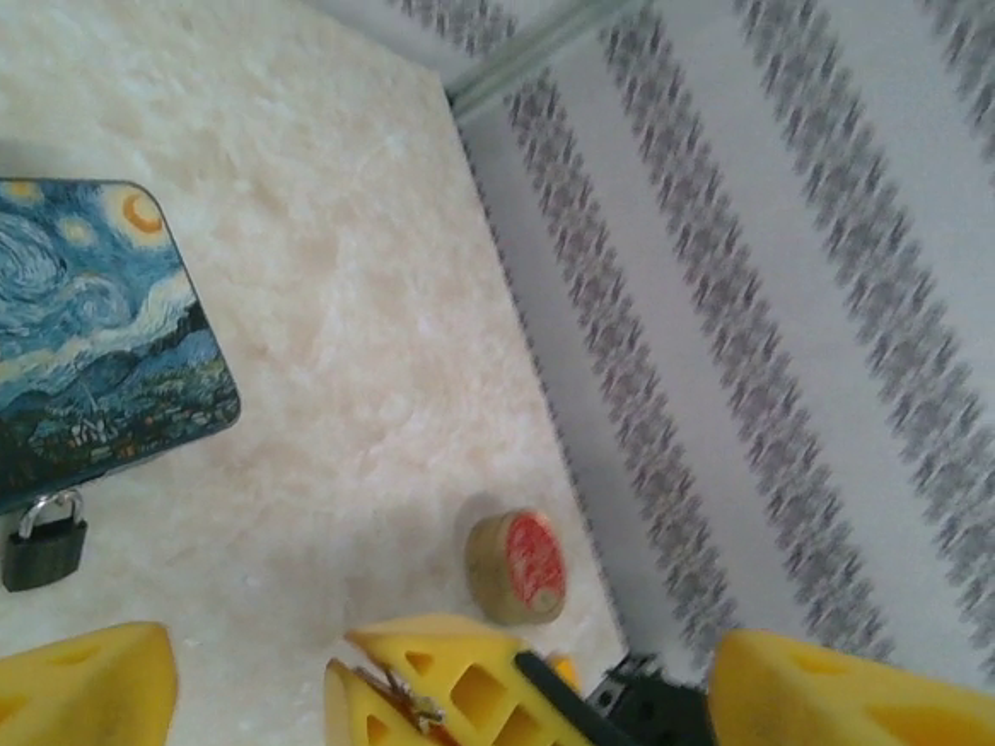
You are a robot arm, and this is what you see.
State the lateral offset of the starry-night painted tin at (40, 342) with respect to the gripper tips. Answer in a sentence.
To line the gripper up with the starry-night painted tin, it needs to move 162 mm left.

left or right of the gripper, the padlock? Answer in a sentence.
For alignment with the padlock, the direction of travel is left.

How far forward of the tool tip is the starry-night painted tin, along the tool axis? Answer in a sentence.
In the pointing direction, the distance still to close between the jaws and the starry-night painted tin is 183 mm.

